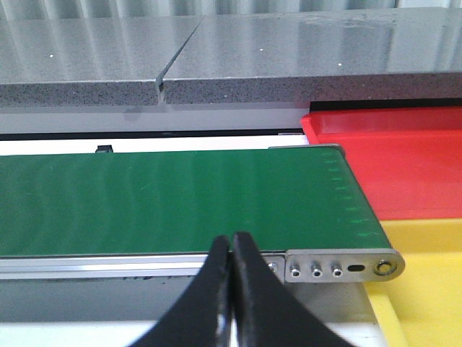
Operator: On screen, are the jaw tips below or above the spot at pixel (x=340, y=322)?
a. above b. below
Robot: a.
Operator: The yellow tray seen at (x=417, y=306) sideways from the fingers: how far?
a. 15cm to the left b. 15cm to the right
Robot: b.
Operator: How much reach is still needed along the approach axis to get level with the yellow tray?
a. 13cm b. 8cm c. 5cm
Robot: a.
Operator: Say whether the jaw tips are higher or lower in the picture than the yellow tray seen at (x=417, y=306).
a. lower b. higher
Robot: b.
